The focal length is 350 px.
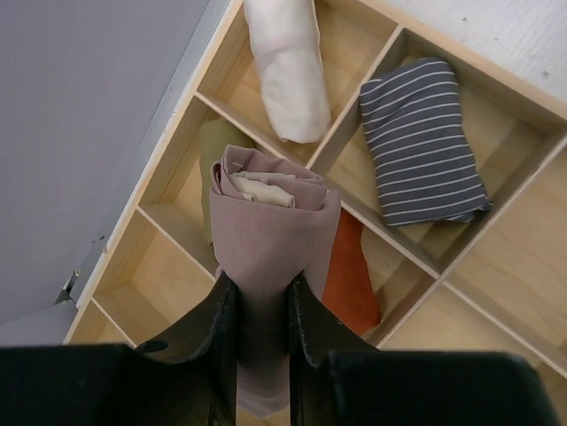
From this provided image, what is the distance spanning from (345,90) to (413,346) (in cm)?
20.1

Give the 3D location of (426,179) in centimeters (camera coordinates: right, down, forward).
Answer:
(8.1, -2.1, 20.4)

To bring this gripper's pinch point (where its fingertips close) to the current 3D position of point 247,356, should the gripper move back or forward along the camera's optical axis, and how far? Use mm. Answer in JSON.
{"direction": "back", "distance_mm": 24}

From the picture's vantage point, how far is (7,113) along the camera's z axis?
0.787 feet

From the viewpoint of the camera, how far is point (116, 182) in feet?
1.217

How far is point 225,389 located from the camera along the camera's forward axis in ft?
0.290

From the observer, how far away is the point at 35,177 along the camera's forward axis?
0.290 metres

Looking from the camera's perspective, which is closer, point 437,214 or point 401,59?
point 437,214

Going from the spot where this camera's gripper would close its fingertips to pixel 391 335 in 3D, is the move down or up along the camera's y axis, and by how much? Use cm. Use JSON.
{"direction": "down", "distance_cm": 5.1}

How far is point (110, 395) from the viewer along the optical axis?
1.45 inches

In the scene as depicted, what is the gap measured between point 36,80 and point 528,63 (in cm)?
33.3

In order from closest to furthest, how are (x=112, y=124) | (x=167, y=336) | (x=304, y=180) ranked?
1. (x=167, y=336)
2. (x=304, y=180)
3. (x=112, y=124)

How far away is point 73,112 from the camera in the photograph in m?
0.279

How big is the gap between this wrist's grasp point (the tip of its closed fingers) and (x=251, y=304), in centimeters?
3.0

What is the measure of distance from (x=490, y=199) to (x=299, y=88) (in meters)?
0.147

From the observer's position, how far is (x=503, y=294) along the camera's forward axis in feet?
0.768

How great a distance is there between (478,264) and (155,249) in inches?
11.02

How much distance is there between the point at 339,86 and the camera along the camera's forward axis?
261 millimetres

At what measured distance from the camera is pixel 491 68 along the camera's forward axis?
18.7 cm

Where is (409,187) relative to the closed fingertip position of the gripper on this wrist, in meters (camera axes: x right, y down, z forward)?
(0.081, -0.041, 0.061)

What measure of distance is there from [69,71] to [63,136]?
57mm

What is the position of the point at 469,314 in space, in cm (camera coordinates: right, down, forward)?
(12.8, 7.0, 24.4)

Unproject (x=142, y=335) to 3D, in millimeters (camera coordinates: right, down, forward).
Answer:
(-137, 112, 320)

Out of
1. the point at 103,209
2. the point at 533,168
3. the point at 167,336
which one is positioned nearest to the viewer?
the point at 167,336

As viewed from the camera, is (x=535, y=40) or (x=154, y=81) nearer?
(x=535, y=40)

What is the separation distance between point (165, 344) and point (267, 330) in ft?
0.184

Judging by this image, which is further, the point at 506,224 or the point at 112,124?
the point at 112,124
